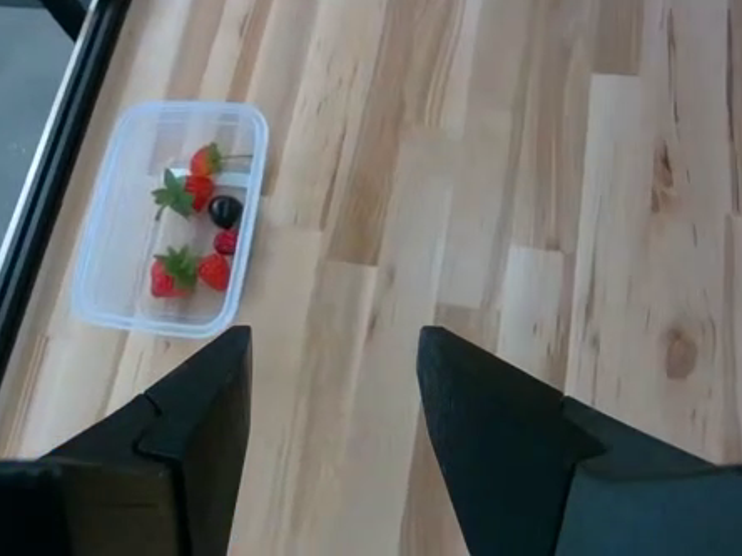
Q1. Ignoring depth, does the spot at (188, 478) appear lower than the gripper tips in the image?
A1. yes

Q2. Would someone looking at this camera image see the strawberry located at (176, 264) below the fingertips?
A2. no

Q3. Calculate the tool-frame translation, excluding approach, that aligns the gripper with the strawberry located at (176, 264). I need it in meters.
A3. 0.10 m to the left, 0.09 m down

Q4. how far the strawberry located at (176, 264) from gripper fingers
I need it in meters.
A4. ~0.32 m

